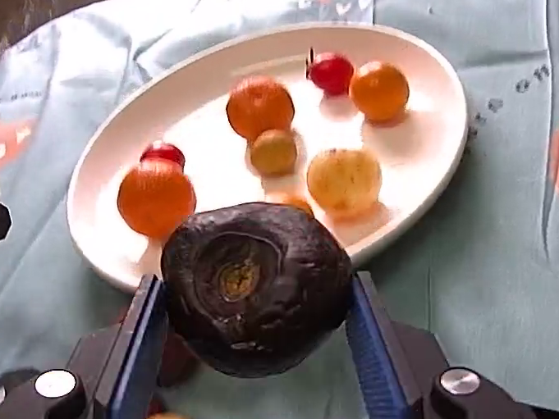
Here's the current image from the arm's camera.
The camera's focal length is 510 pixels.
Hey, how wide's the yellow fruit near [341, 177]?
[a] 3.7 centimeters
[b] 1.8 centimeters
[a]
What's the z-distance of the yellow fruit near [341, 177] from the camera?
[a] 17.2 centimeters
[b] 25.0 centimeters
[b]
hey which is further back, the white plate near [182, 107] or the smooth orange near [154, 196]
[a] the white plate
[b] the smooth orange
[a]
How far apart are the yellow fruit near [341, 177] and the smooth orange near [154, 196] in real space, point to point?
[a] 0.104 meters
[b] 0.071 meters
[a]
